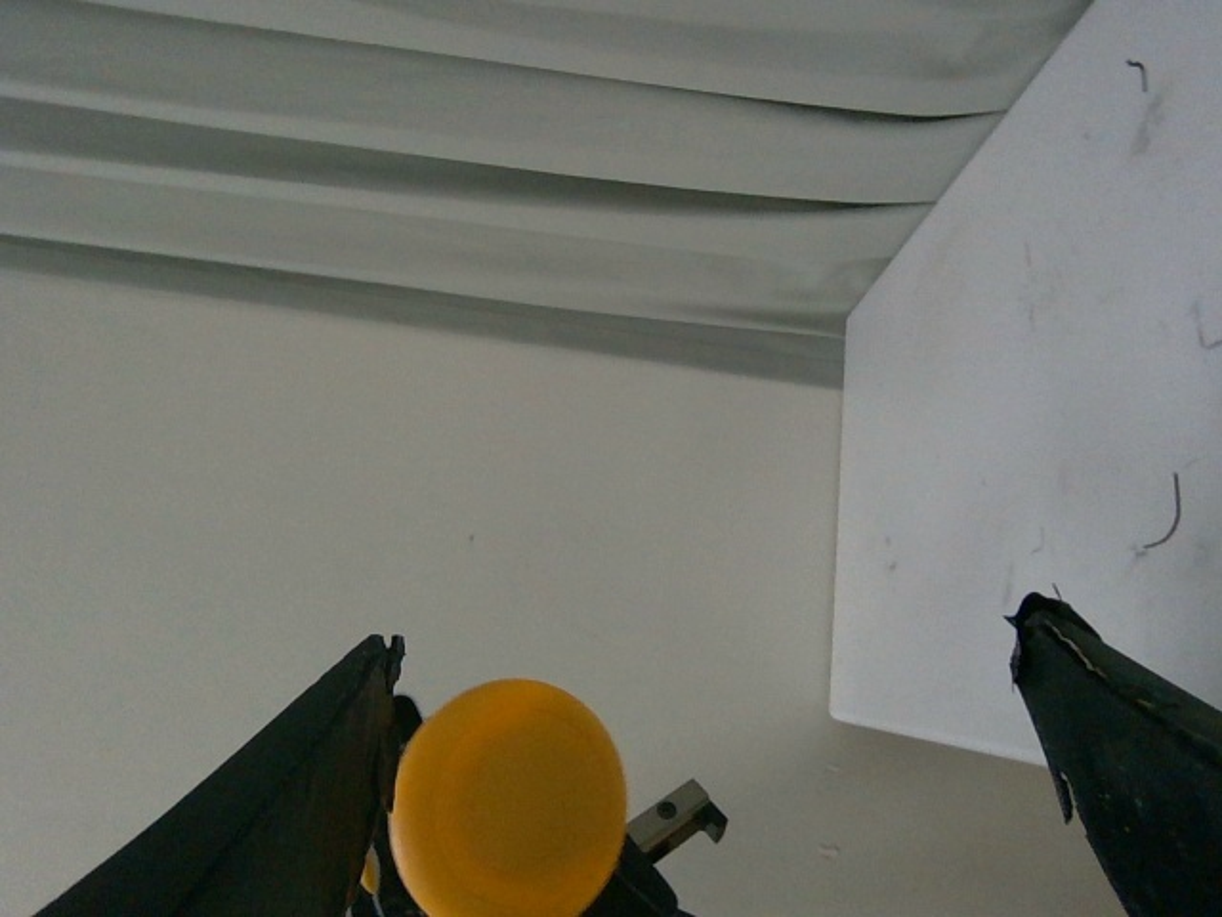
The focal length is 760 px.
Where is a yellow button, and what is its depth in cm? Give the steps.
Location: (510, 793)
Edges: (396, 798), (625, 798)
Size in pixels = 625 - 396 = 229 px
Real size ≈ 3.4 cm
Depth = focal length · real size / size in pixels = 760 · 3.4 / 229 = 11.3 cm
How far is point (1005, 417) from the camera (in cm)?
55.0
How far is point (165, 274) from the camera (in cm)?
91.3
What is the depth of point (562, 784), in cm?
11.3
